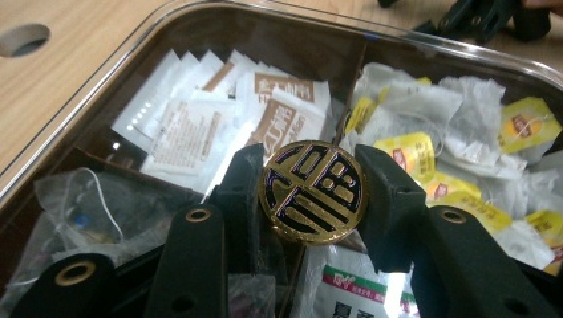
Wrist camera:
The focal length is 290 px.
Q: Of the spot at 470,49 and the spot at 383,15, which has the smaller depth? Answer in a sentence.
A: The spot at 470,49 is closest.
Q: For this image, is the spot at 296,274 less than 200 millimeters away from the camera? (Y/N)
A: Y
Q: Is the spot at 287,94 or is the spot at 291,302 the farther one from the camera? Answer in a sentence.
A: The spot at 287,94, it's more distant.
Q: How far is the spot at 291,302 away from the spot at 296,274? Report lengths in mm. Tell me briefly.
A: Somewhere around 12 millimeters.
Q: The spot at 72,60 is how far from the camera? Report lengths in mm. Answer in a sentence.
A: That's 262 millimeters.
